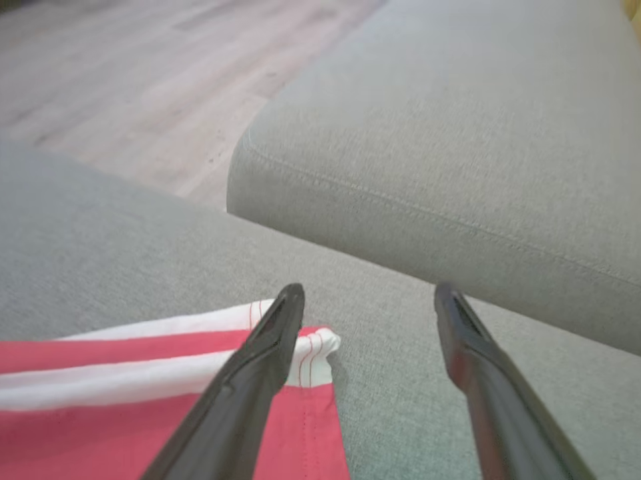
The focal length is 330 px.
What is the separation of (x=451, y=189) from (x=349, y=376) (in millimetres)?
220

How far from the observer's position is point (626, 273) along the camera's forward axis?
0.27m

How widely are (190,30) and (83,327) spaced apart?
1.59 metres

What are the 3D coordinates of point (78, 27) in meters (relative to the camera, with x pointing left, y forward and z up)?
(0.967, 1.468, 0.852)

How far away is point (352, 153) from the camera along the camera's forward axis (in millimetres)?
349

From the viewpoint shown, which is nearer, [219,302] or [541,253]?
[219,302]

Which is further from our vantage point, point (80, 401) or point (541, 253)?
point (541, 253)

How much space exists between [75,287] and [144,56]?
1359mm

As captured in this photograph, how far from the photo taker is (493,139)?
1.110 ft

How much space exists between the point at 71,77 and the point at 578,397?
153.5cm

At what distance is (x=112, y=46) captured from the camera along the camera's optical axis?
1.34 metres

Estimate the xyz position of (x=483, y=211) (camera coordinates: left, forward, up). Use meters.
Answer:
(-0.156, 0.301, 0.028)

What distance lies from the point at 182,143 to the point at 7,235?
2.542ft

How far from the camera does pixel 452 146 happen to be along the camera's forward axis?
0.34 m

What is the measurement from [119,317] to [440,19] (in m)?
0.63

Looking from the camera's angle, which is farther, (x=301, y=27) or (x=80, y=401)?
(x=301, y=27)

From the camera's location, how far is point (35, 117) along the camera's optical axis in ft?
3.41

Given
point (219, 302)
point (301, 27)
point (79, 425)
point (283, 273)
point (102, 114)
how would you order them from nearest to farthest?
1. point (79, 425)
2. point (219, 302)
3. point (283, 273)
4. point (102, 114)
5. point (301, 27)

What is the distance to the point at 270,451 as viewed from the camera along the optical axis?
5.74 inches

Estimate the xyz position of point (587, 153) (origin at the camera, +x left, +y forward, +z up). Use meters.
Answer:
(-0.290, 0.329, 0.096)

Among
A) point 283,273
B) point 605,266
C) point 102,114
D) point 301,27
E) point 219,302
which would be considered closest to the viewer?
point 219,302

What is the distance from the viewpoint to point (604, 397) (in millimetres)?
166

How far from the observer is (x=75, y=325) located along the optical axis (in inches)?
7.54
